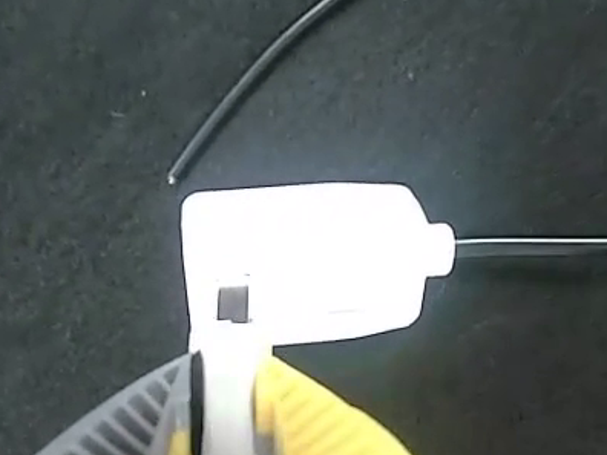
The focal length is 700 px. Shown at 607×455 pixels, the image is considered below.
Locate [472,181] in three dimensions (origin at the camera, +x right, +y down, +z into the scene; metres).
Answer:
(0.038, -0.010, 0.164)

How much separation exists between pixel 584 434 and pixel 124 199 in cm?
13.6

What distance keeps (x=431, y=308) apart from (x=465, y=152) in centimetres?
3.8

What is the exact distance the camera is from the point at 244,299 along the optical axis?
13.4 cm

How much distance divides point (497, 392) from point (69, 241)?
4.44 inches

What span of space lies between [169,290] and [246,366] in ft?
0.113

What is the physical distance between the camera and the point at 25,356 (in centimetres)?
15.0

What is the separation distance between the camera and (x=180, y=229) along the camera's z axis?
15.1 cm

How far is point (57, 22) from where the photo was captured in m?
0.135

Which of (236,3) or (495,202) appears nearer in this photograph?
(236,3)

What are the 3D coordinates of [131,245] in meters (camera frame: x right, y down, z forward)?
(-0.038, 0.004, 0.150)

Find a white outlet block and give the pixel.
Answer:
(302, 256)

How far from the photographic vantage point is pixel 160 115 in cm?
14.4

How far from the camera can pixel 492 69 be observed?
15.8cm

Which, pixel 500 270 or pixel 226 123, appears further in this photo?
pixel 500 270

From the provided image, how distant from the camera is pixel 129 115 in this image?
0.468 feet

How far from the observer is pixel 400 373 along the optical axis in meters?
0.173
